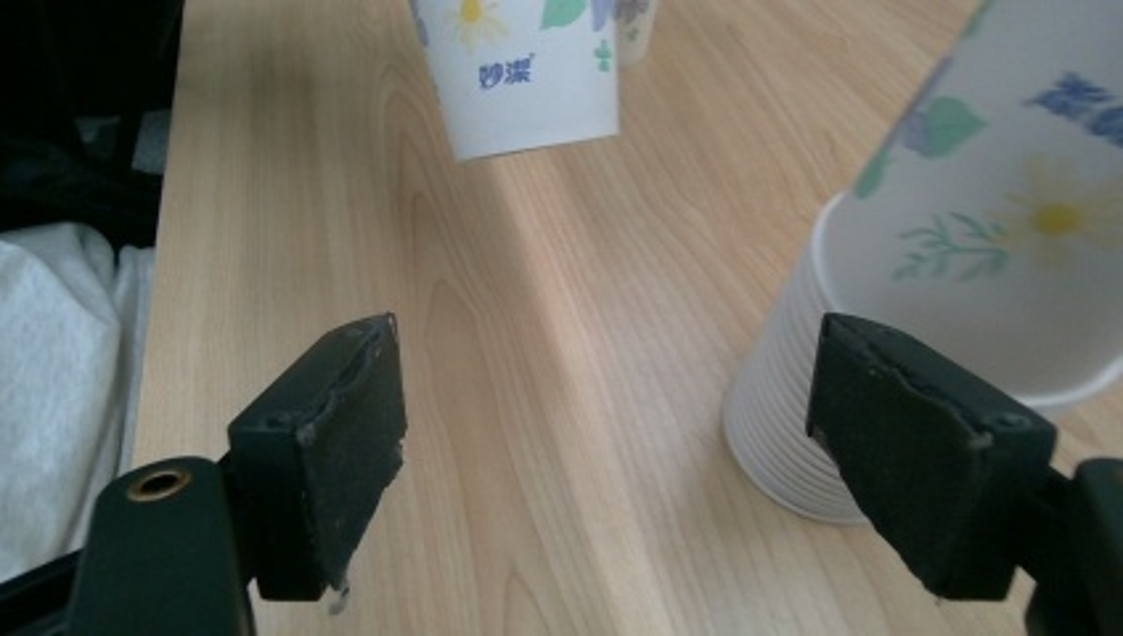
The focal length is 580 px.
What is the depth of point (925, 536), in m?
0.071
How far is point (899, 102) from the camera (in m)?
0.335
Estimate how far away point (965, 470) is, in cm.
6.4
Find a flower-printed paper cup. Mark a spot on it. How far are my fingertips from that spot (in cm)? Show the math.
Where the fingertips would meet: at (606, 351), depth ≈ 11.2 cm
Flower-printed paper cup: at (520, 54), depth ≈ 15.5 cm
Forward = object depth - fingertip depth = 15.5 - 11.2 = 4.3 cm
Right of the fingertips ≈ -2.0 cm
Down from the fingertips ≈ -7.7 cm
Distance = √(forward² + right² + down²) = √(4.3² + (-2.0)² + (-7.7)²) = 9.0 cm
